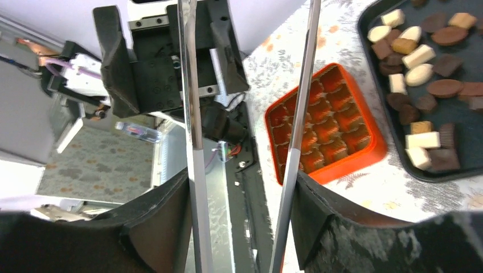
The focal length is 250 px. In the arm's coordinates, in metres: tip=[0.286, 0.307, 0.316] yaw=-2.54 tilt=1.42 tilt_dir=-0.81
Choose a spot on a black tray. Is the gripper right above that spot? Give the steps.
Black tray: pixel (453, 112)
Spot straight below the gripper: (403, 222)
Error right in the image ≈ 0.099 m
Error up in the image ≈ 0.132 m
Image right, in the arm's axes = (cos(yaw), sin(yaw)) = (cos(-2.54), sin(-2.54)) = (-0.824, -0.566)
Image up, in the arm's axes = (-sin(yaw), cos(yaw)) = (0.566, -0.824)
Move = error right * image right + error up * image up = 0.099 * (-0.824, -0.566) + 0.132 * (0.566, -0.824) = (-0.007, -0.165) m
Goal = tip + move = (0.286, 0.307) + (-0.007, -0.165) = (0.279, 0.142) m
Distance to move = sqrt((-0.007)^2 + (-0.165)^2) = 0.165 m
Lined up (within 0.02 m)? 0.165 >= 0.02, so no
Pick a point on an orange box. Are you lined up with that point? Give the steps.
Orange box: pixel (344, 146)
Spot straight below the gripper: (403, 222)
Error right in the image ≈ -0.043 m
Error up in the image ≈ 0.118 m
Image right, in the arm's axes = (cos(yaw), sin(yaw)) = (cos(-2.54), sin(-2.54)) = (-0.824, -0.566)
Image up, in the arm's axes = (-sin(yaw), cos(yaw)) = (0.566, -0.824)
Move = error right * image right + error up * image up = -0.043 * (-0.824, -0.566) + 0.118 * (0.566, -0.824) = (0.102, -0.073) m
Goal = tip + move = (0.286, 0.307) + (0.102, -0.073) = (0.388, 0.234) m
Distance to move = sqrt(0.102^2 + (-0.073)^2) = 0.125 m
Lined up (within 0.02 m)? 0.125 >= 0.02, so no
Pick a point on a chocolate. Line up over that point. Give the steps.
Chocolate: pixel (448, 63)
Spot straight below the gripper: (403, 222)
Error right in the image ≈ 0.116 m
Error up in the image ≈ 0.196 m
Image right, in the arm's axes = (cos(yaw), sin(yaw)) = (cos(-2.54), sin(-2.54)) = (-0.824, -0.566)
Image up, in the arm's axes = (-sin(yaw), cos(yaw)) = (0.566, -0.824)
Move = error right * image right + error up * image up = 0.116 * (-0.824, -0.566) + 0.196 * (0.566, -0.824) = (0.015, -0.227) m
Goal = tip + move = (0.286, 0.307) + (0.015, -0.227) = (0.301, 0.080) m
Distance to move = sqrt(0.015^2 + (-0.227)^2) = 0.227 m
Already lined up (within 0.02 m)? 0.227 >= 0.02, so no
